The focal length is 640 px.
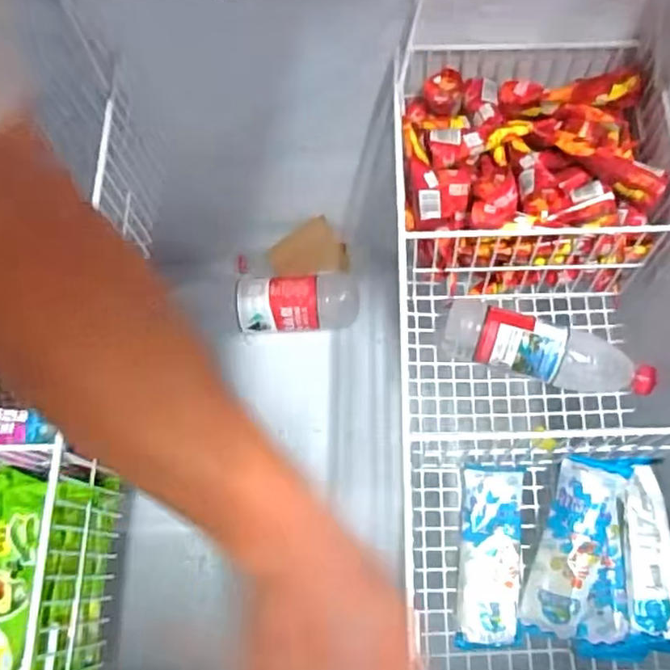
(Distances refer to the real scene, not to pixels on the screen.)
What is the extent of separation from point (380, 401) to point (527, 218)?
0.47 m

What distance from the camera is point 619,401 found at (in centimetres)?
68.3

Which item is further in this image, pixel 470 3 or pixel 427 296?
pixel 427 296

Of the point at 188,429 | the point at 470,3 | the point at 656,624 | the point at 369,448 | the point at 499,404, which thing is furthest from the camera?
the point at 369,448

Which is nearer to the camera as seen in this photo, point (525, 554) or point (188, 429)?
point (188, 429)

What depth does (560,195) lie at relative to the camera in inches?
24.91

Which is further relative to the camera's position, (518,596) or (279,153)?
(279,153)

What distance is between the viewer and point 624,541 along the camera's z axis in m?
0.60

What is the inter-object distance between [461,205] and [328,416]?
18.18 inches

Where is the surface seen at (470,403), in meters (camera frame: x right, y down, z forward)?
(0.152, 0.077, 0.705)

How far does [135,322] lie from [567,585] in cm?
48.1

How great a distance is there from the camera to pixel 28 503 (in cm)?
59.8

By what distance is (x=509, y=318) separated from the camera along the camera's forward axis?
0.66 m

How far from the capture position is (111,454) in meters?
0.32

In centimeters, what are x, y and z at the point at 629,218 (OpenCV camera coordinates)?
(30.9, -12.3, 65.5)

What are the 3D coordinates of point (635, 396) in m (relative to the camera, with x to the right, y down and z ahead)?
(0.327, 0.066, 0.668)

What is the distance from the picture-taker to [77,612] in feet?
1.94

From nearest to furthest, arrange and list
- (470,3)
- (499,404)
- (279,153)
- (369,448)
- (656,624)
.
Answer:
(656,624), (470,3), (499,404), (279,153), (369,448)

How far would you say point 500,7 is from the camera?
0.64 m

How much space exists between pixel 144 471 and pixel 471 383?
45.8cm

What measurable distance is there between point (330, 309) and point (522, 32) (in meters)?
0.49

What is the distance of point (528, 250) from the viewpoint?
640 mm

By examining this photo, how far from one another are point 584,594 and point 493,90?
544 millimetres
